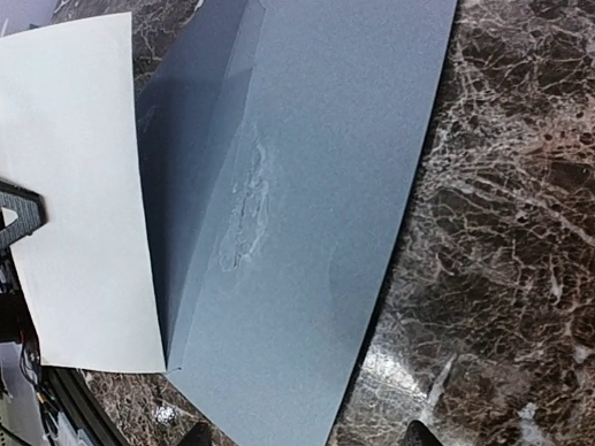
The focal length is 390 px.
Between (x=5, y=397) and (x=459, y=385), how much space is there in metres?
0.80

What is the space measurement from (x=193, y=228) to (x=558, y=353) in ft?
0.55

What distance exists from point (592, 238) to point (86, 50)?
0.671ft

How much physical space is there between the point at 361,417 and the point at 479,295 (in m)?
0.06

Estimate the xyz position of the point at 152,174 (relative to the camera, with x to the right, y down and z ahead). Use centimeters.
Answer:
(-8.5, -2.9, 22.0)

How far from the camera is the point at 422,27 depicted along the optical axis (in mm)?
125

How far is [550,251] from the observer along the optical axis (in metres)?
0.10

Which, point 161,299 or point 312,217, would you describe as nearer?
point 312,217

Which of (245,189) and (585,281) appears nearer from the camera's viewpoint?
(585,281)

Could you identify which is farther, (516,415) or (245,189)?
(245,189)

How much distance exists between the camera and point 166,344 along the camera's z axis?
0.21 metres

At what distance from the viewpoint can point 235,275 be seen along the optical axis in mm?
175

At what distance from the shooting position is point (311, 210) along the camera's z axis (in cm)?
15.1

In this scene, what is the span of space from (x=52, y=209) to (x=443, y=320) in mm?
185

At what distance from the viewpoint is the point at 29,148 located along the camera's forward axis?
0.16 metres

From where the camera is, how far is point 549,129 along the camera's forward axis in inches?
3.93

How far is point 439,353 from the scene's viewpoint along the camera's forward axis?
11.8cm

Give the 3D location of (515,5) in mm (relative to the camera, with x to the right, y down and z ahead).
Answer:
(72, -74, 105)

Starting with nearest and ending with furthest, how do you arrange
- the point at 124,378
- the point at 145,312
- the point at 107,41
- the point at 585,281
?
the point at 585,281 < the point at 107,41 < the point at 145,312 < the point at 124,378

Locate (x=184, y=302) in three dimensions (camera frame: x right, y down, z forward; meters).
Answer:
(-0.059, 0.041, 0.197)

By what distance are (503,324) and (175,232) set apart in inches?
6.39

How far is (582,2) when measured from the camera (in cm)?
9.0

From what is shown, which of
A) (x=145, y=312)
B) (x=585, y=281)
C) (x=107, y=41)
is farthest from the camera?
(x=145, y=312)
